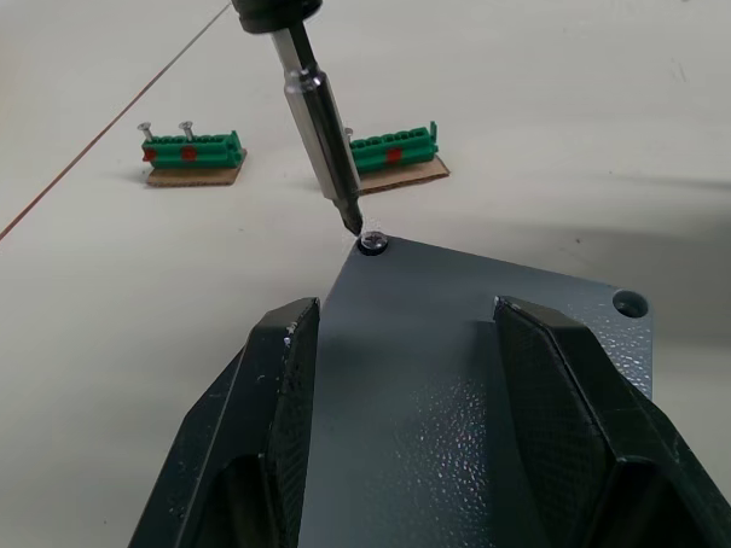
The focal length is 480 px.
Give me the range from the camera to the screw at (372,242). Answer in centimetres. Roughly 11.5 cm from the viewpoint.
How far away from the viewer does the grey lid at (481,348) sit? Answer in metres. The camera is 0.097 m from the grey lid at (481,348).
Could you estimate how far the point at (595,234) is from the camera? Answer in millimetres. Looks like 194 mm.
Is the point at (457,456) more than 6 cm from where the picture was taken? Yes.
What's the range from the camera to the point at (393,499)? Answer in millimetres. Somewhere near 82 mm.
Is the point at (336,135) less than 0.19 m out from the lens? Yes.
